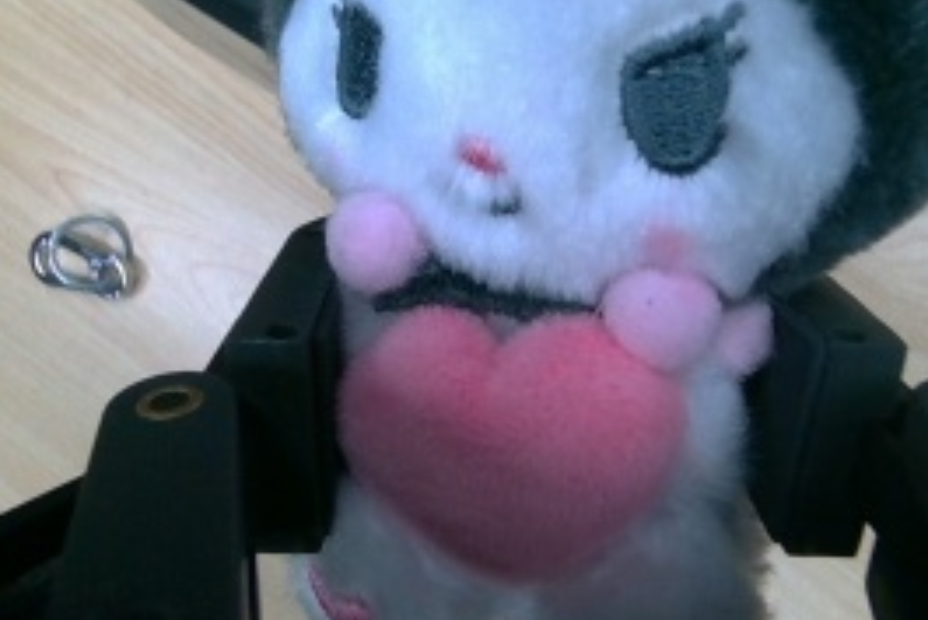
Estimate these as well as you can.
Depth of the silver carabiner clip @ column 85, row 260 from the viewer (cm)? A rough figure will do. 32
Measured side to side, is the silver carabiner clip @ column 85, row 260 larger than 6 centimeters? no
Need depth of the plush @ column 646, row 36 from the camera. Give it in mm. 64
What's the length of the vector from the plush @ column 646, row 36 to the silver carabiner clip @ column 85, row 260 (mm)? 307
